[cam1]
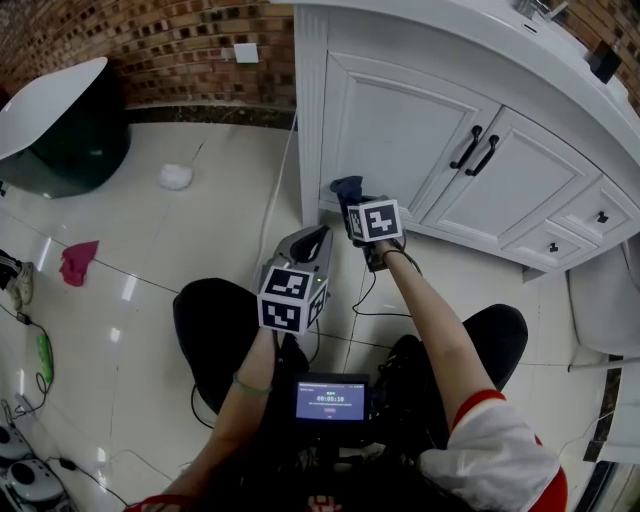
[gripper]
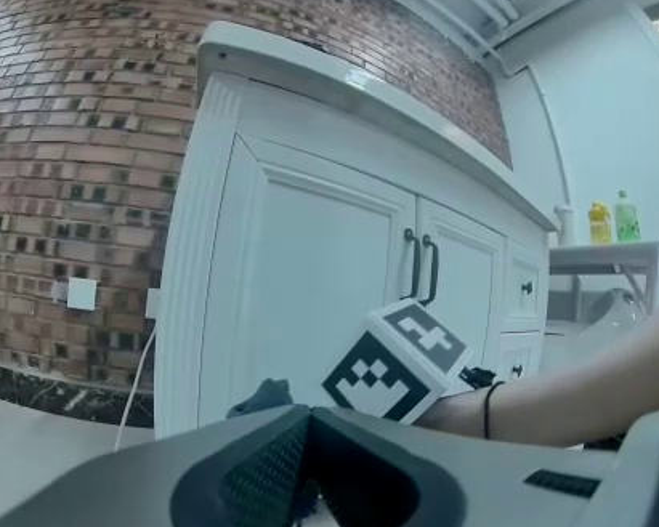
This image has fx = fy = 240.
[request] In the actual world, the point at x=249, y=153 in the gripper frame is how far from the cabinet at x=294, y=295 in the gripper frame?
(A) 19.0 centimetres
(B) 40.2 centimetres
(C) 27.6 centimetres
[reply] A
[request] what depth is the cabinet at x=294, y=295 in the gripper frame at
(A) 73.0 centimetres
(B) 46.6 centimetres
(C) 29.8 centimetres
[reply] C
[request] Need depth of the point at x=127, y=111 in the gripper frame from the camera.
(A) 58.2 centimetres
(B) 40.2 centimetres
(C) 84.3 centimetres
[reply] A
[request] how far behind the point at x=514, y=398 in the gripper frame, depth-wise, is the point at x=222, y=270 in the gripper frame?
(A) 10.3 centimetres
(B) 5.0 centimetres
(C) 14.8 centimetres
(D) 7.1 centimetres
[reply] C
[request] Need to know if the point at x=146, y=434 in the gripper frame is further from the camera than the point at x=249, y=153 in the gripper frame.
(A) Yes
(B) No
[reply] A
